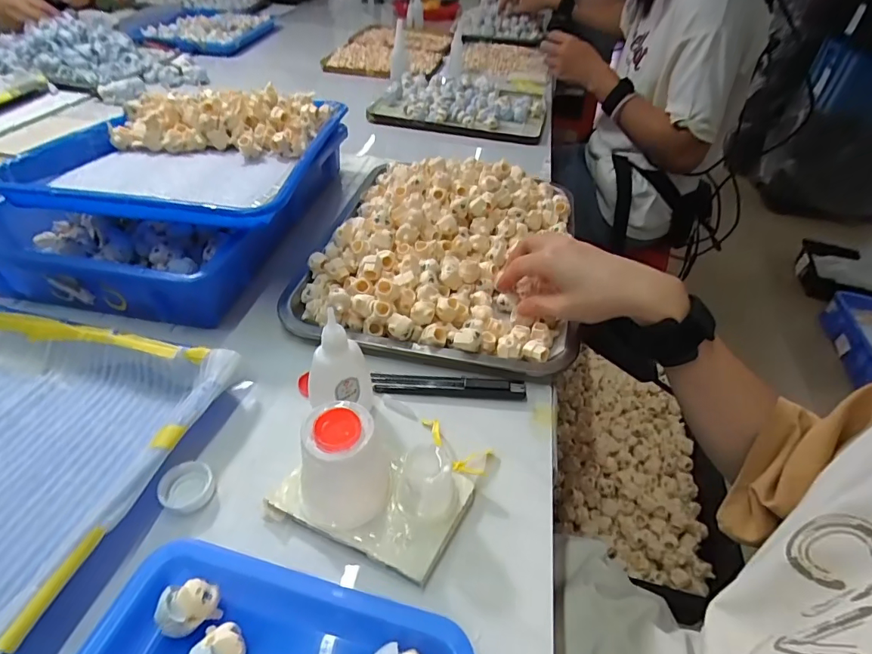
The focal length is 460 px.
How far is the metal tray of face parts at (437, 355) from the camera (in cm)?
46.9
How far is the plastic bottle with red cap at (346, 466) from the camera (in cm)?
27.1
